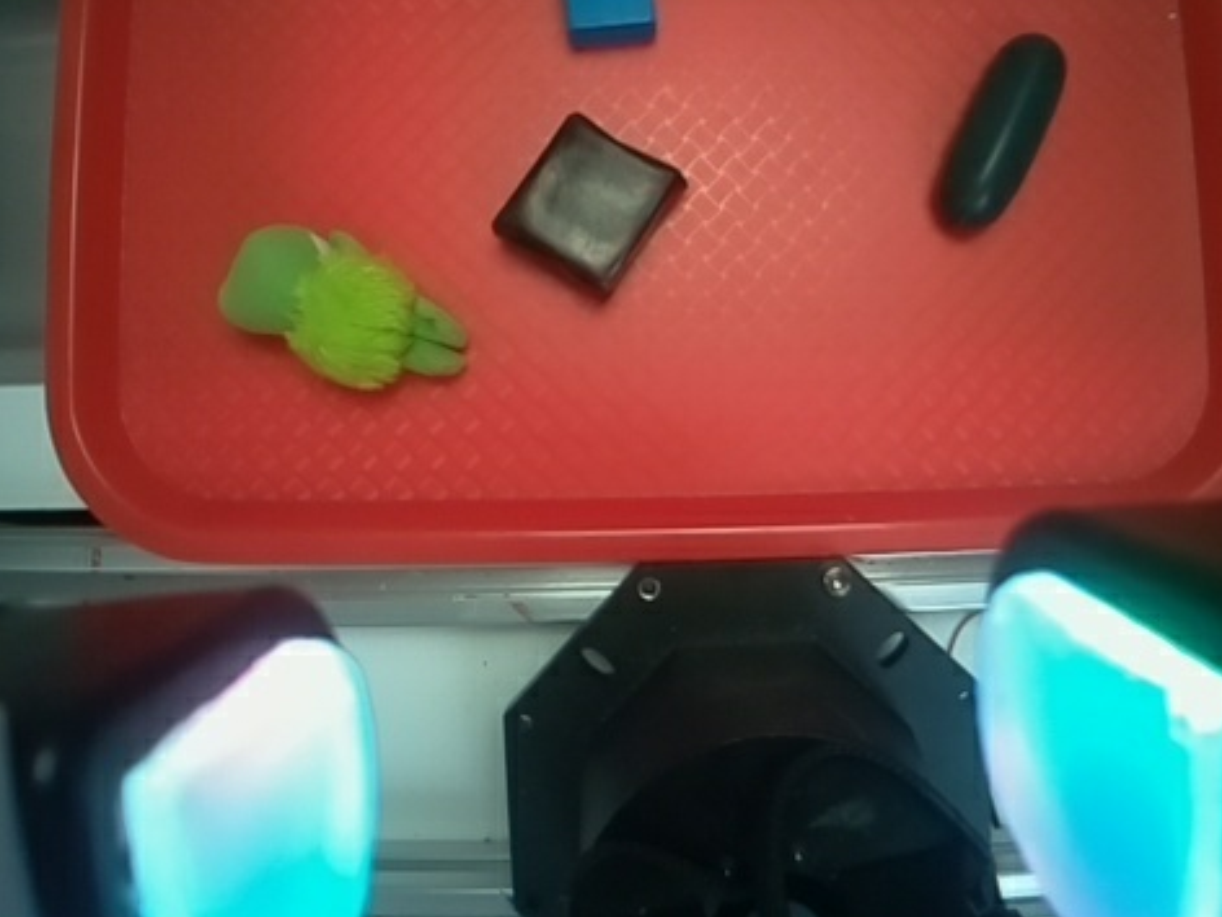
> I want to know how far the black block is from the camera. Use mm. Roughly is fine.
Maybe 263 millimeters.
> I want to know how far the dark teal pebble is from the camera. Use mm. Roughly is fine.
Maybe 271 millimeters.
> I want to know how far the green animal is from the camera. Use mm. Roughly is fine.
Maybe 244 millimeters.
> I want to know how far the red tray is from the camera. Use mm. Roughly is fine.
Maybe 278 millimeters.
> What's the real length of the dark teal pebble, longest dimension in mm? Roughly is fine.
Probably 70 millimeters.
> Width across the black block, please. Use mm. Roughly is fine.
It's about 41 millimeters across.
